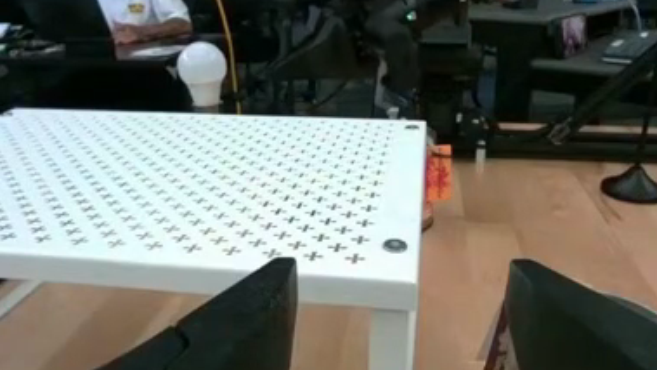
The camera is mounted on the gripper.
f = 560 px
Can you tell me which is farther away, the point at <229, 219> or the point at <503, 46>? point at <503, 46>
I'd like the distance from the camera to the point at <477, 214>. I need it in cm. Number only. 57.6
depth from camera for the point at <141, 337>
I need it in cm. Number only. 38.9
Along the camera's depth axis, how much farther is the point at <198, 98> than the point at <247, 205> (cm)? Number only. 44.9
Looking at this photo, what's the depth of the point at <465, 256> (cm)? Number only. 49.4
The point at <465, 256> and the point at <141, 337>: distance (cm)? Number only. 27.4
